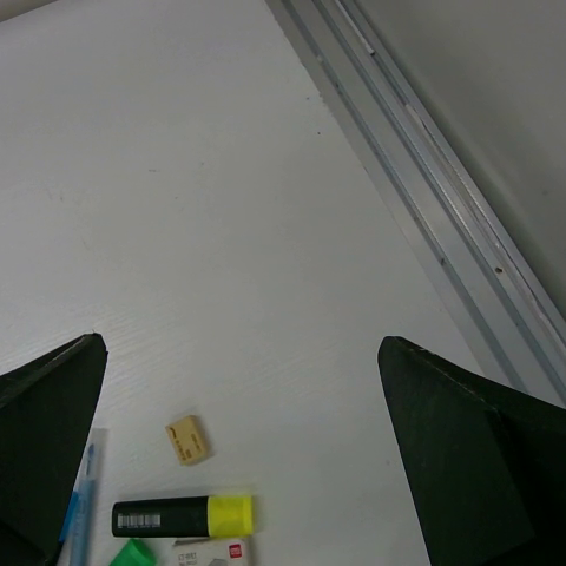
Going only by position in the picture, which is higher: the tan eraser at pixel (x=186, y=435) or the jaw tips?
In the picture, the jaw tips appear higher than the tan eraser at pixel (x=186, y=435).

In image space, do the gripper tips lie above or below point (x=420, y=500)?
In the image, the gripper tips are above point (x=420, y=500).

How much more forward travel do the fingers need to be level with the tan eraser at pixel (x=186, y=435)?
In the gripper's forward direction, the gap from the tips to the tan eraser at pixel (x=186, y=435) measures 61 millimetres.

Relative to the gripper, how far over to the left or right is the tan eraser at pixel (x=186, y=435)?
The sideways correction needed to align the end effector with the tan eraser at pixel (x=186, y=435) is 40 millimetres left.

